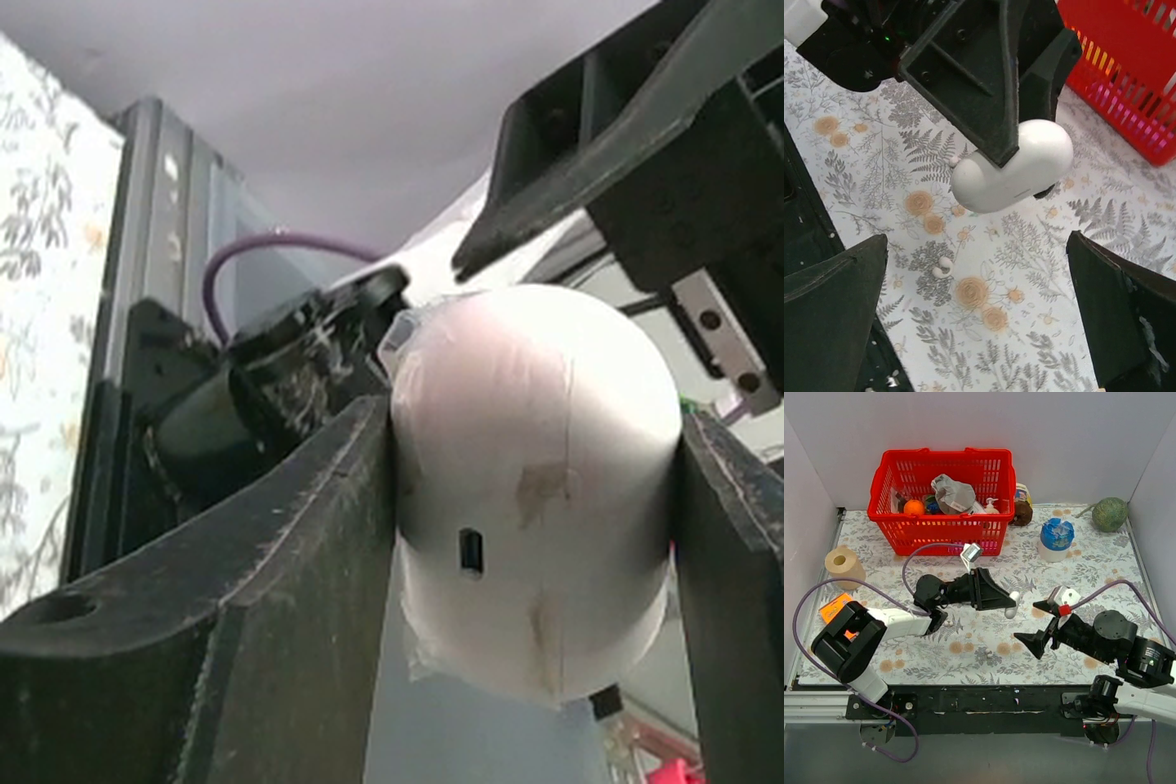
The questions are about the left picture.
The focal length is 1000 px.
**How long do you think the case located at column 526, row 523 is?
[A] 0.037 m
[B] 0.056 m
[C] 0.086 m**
B

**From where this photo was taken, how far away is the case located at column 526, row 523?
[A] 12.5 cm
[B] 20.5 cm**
A

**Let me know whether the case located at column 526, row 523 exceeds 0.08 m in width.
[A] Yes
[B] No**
B

